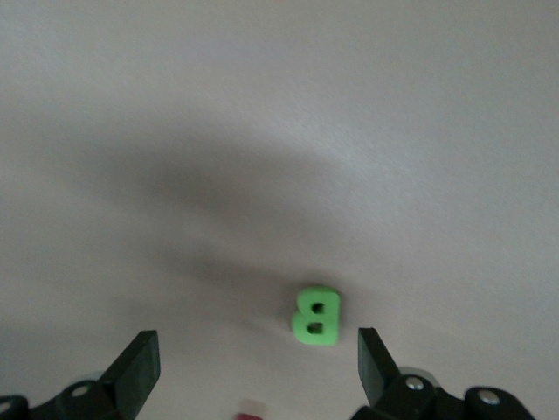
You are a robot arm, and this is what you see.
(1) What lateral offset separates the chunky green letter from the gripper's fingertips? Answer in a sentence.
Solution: Measured left/right from the fingertips, the chunky green letter sits 30 mm right.
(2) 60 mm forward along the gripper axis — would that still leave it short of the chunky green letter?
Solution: No.
